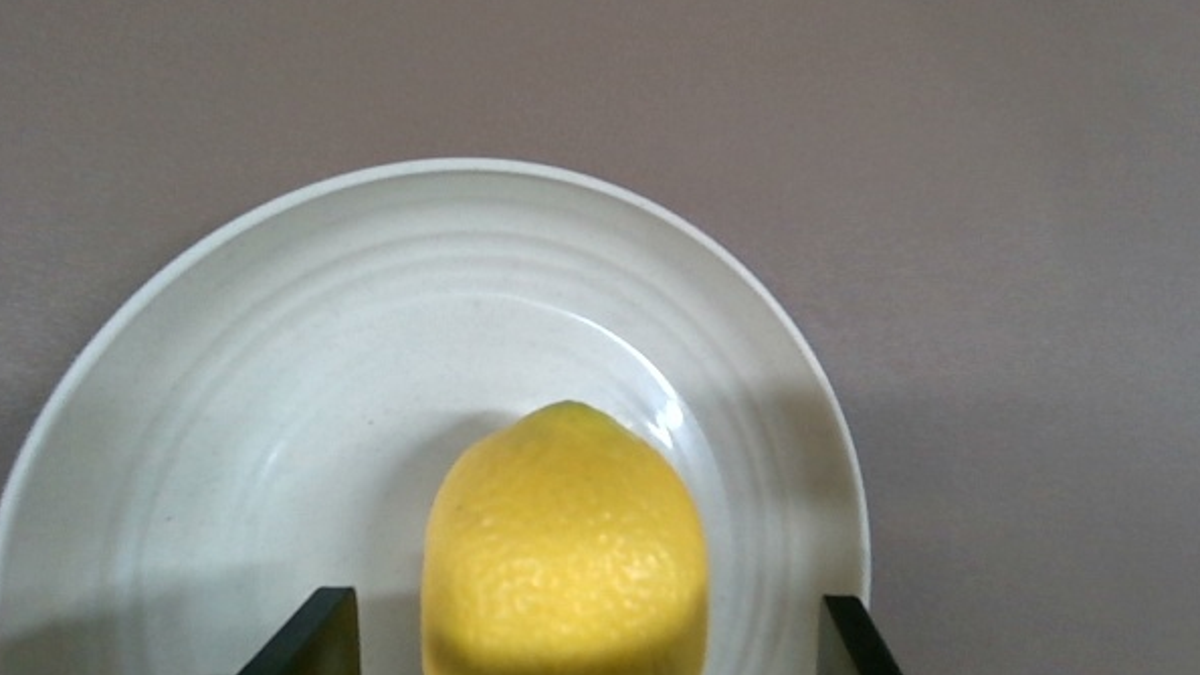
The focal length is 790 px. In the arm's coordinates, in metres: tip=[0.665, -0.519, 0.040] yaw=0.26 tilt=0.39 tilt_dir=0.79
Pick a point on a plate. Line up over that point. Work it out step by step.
Plate: at (243, 449)
Where the gripper would land: (589, 632)
Offset right in the image: about -0.071 m
Offset up in the image: about 0.040 m
Image right, in the arm's axes = (cos(yaw), sin(yaw)) = (cos(0.26), sin(0.26)) = (0.966, 0.257)
Image up, in the arm's axes = (-sin(yaw), cos(yaw)) = (-0.257, 0.966)
Move = offset right * image right + offset up * image up = -0.071 * (0.966, 0.257) + 0.040 * (-0.257, 0.966) = (-0.079, 0.020) m
Goal = tip + move = (0.665, -0.519) + (-0.079, 0.020) = (0.586, -0.499) m
Distance to move = sqrt((-0.079)^2 + 0.020^2) = 0.081 m
Already lined up (within 0.02 m)? 0.081 >= 0.02, so no
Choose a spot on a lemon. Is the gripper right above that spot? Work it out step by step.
Lemon: at (566, 560)
Where the gripper would land: (589, 632)
Offset right in the image: about -0.009 m
Offset up in the image: about 0.019 m
Image right, in the arm's axes = (cos(yaw), sin(yaw)) = (cos(0.26), sin(0.26)) = (0.966, 0.257)
Image up, in the arm's axes = (-sin(yaw), cos(yaw)) = (-0.257, 0.966)
Move = offset right * image right + offset up * image up = -0.009 * (0.966, 0.257) + 0.019 * (-0.257, 0.966) = (-0.014, 0.016) m
Goal = tip + move = (0.665, -0.519) + (-0.014, 0.016) = (0.651, -0.503) m
Distance to move = sqrt((-0.014)^2 + 0.016^2) = 0.021 m
Lined up (within 0.02 m)? 0.021 >= 0.02, so no
